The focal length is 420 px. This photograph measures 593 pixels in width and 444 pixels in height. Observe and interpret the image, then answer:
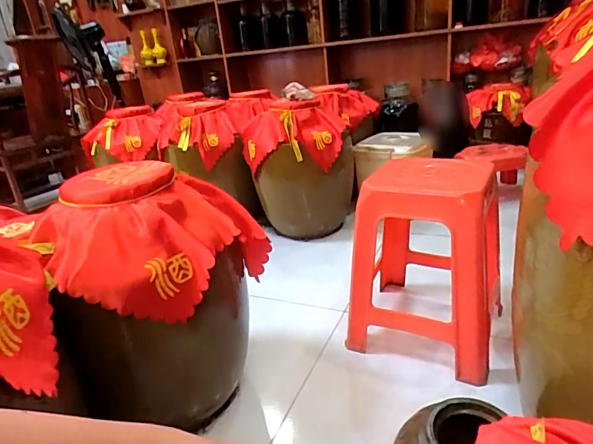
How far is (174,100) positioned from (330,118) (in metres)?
1.09

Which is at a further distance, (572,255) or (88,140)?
(88,140)

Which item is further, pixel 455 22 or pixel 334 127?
pixel 455 22

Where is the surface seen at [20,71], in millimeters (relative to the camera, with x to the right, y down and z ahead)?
(-1265, -694, 1923)

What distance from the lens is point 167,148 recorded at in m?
1.69

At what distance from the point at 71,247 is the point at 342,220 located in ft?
3.89

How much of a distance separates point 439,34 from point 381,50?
34.7 centimetres

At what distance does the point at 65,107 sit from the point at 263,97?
105.3 cm

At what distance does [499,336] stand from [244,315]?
2.205 feet

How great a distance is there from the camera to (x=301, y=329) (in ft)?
4.35

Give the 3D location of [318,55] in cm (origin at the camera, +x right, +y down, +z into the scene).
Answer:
(13.7, -105.6, 265.4)

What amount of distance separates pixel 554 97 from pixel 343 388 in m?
0.83

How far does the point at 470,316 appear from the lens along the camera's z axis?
3.090 feet

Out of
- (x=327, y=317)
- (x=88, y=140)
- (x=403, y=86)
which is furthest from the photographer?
(x=403, y=86)

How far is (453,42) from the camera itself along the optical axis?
2.13 meters

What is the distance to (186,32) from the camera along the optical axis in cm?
260.3

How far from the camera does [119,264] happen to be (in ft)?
2.29

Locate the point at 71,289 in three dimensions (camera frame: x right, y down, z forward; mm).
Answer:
(-368, 110, 684)

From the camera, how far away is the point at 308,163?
1521 mm

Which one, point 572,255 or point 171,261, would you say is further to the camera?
point 171,261

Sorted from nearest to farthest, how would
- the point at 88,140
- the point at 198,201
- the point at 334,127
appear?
the point at 198,201
the point at 334,127
the point at 88,140

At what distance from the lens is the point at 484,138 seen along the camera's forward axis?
7.024ft

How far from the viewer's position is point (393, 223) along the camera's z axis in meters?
1.24
